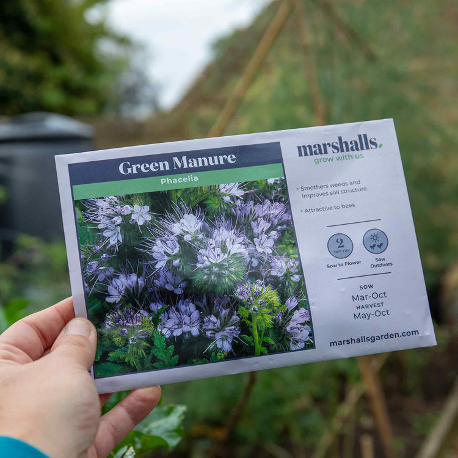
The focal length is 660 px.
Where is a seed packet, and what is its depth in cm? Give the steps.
Pixel: (242, 254)
Opposite edges: (71, 263), (416, 242)
Apparent size = √((416 - 71)² + (263 - 242)²) = 346 px
Real size ≈ 16.2 cm
Distance = focal length × real size / apparent size = 660 × 16.2 / 346 = 30.9 cm
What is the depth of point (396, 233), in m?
0.316
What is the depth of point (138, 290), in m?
0.302
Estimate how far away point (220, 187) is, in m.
0.310
